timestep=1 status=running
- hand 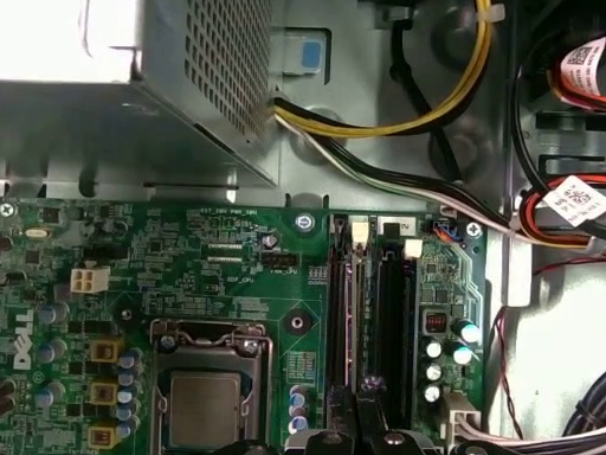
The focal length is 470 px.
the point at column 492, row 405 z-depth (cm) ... 20.6
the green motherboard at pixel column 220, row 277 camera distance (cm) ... 20.7
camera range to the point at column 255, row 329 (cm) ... 20.2
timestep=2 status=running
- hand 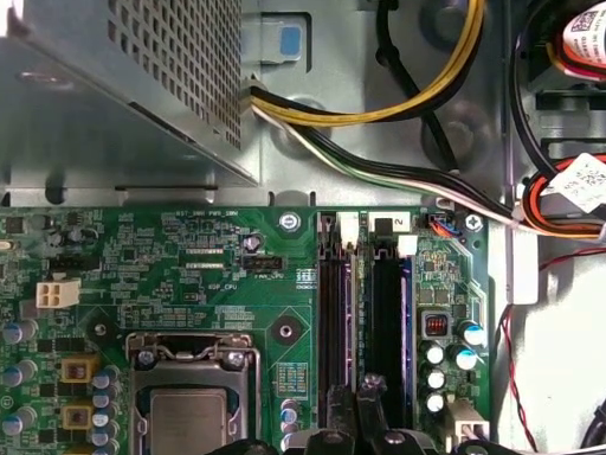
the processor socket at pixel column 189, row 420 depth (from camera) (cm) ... 18.4
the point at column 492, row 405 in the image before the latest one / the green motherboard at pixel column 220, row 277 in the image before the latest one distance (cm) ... 13.4
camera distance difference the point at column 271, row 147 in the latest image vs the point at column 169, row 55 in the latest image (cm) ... 10.7
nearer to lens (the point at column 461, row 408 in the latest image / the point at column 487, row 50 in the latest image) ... point at column 461, row 408 in the latest image
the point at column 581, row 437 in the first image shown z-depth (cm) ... 14.6
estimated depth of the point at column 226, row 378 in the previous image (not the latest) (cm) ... 20.0
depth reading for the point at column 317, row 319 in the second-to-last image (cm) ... 20.4
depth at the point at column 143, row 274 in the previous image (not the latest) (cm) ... 20.9
